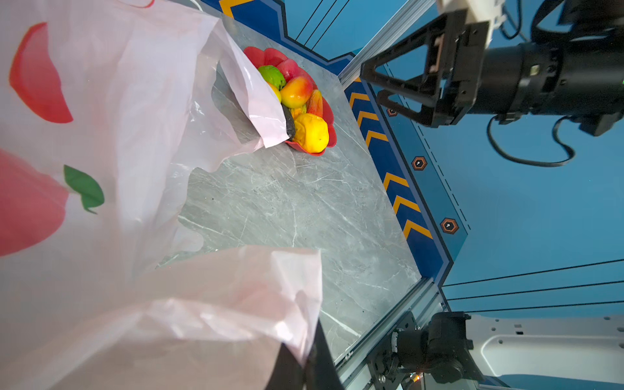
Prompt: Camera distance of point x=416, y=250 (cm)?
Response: around 70.9 cm

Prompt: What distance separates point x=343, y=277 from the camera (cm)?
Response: around 43.2 cm

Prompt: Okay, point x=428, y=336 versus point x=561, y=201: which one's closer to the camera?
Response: point x=428, y=336

